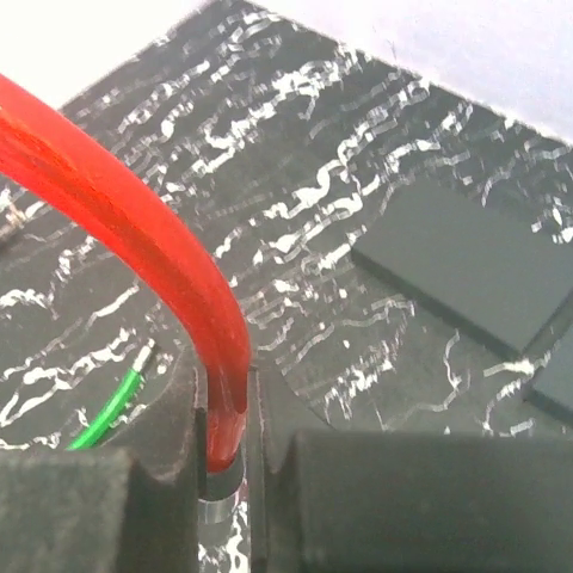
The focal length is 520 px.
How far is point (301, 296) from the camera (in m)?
0.464
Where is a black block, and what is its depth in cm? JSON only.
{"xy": [455, 253], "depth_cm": 42.1}
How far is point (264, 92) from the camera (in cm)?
62.7
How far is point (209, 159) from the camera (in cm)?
58.8
